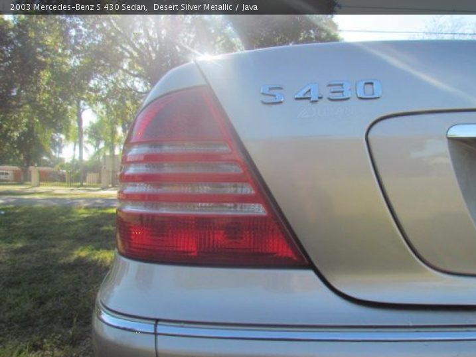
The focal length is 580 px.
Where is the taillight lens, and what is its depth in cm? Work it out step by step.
Location: (195, 190)
Edge pixels: (138, 115), (251, 265)
Size in the image = √((251 − 138)² + (265 − 115)²) = 188 px
Physical size ≈ 36.3 cm
Depth = focal length × physical size / size in the image = 580 × 36.3 / 188 = 112.0 cm
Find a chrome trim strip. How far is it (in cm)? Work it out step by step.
Location: (124, 322)
Edge pixels: (95, 313), (154, 330)
Size in the image = √((154 − 95)² + (330 − 313)²) = 61 px
Physical size ≈ 11.4 cm
Depth = focal length × physical size / size in the image = 580 × 11.4 / 61 = 108.4 cm
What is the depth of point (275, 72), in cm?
112.4
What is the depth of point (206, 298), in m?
1.074
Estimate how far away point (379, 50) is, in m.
1.147
